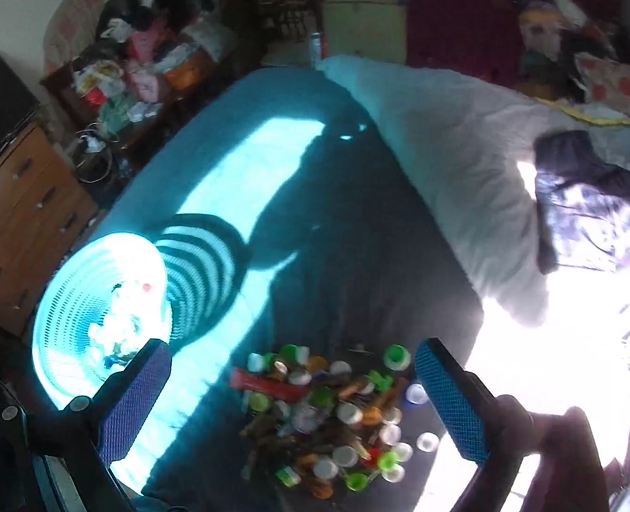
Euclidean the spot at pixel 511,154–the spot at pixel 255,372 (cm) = 75.0
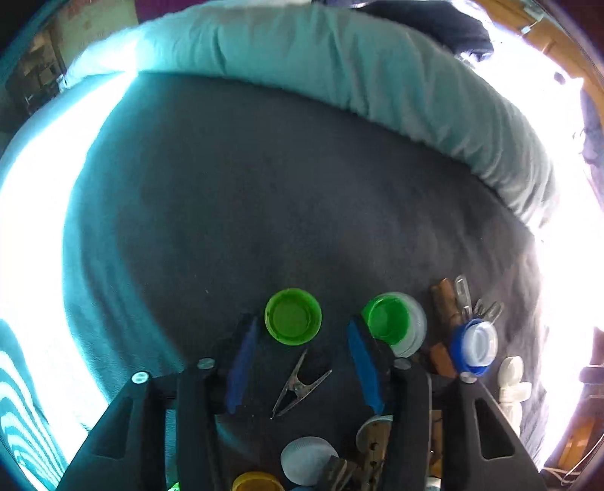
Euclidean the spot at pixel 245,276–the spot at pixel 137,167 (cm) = 15.7
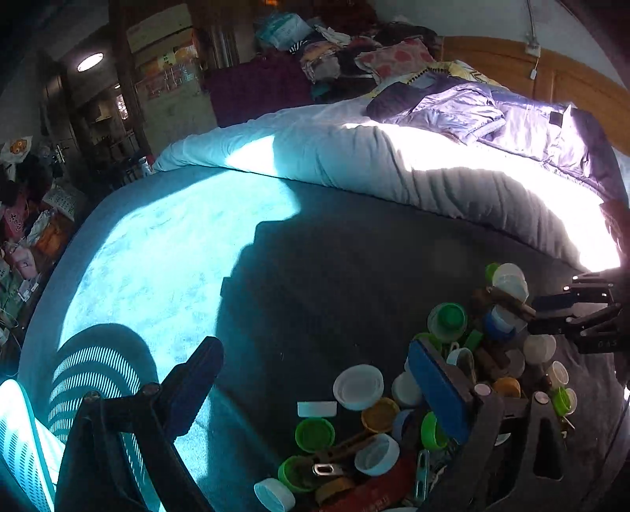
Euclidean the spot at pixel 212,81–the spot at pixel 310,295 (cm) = 142.6
